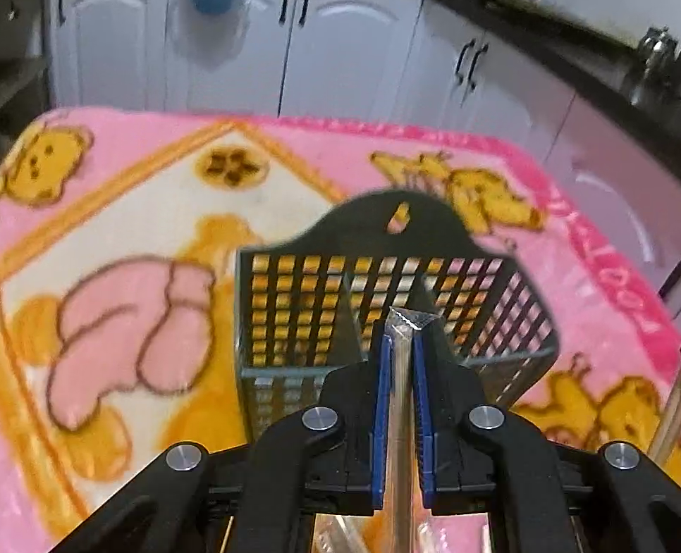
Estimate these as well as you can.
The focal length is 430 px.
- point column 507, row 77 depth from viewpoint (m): 0.82
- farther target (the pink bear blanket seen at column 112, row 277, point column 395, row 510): pink bear blanket seen at column 112, row 277
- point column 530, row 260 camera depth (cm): 46
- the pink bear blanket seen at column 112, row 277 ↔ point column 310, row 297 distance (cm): 20
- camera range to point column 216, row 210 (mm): 436
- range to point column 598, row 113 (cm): 57
